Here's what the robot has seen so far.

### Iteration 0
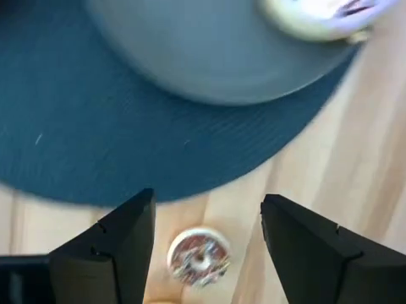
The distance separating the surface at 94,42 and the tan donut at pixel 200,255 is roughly 16.9 centimeters.
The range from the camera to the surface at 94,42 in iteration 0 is 17.6 centimeters.

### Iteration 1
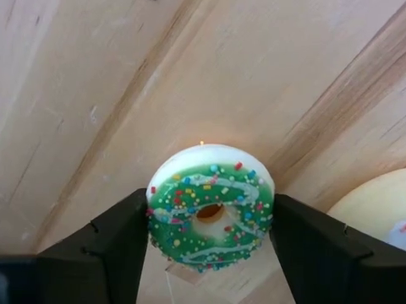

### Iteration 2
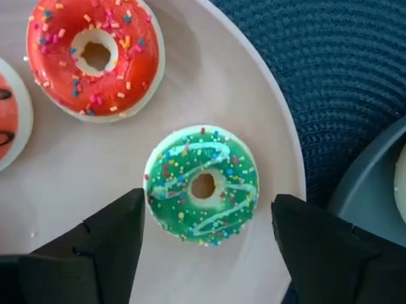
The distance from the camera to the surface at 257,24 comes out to 12.9 centimeters.
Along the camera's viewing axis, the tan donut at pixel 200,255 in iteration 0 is 20.9 centimeters out.
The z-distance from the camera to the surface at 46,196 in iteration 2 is 11.0 centimeters.
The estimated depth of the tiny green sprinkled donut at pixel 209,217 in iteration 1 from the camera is 10.2 centimeters.
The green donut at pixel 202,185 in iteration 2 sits 12.1 centimeters from the camera.
